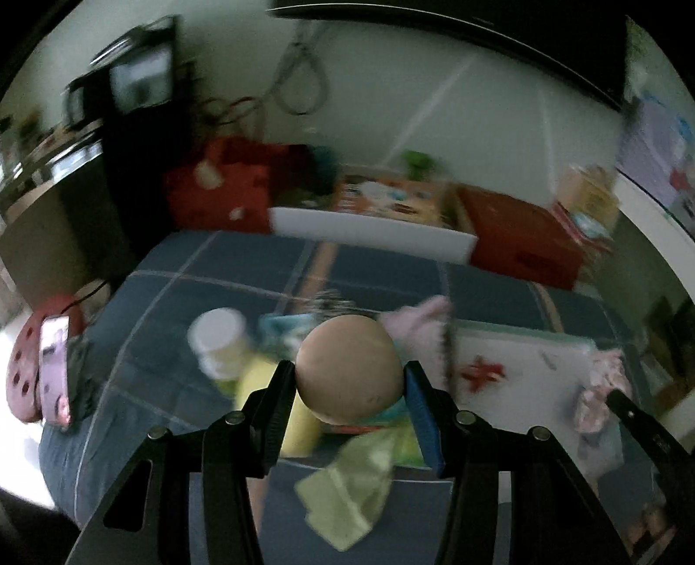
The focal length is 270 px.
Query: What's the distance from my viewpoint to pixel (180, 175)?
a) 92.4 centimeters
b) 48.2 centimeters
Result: b)
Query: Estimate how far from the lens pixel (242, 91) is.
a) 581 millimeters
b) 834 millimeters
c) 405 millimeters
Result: a)
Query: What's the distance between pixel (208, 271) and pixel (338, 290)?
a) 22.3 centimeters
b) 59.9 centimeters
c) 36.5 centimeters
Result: a)
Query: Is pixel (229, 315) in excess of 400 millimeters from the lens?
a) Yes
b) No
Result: b)
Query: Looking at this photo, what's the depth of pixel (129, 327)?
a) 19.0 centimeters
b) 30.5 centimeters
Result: b)
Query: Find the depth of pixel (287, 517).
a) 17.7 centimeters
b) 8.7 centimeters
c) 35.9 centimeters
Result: a)
